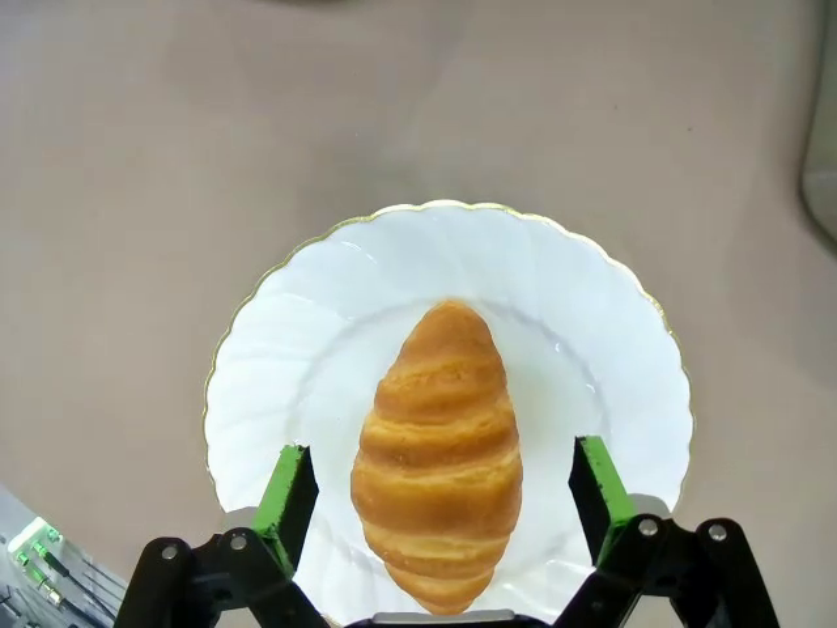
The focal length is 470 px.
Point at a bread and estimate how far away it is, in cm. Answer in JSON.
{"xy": [438, 452], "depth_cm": 16.4}
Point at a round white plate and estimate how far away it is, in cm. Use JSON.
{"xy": [315, 340], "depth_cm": 19.3}
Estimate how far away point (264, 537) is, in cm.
9.8
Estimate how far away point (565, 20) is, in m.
0.170
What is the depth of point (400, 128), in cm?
18.4
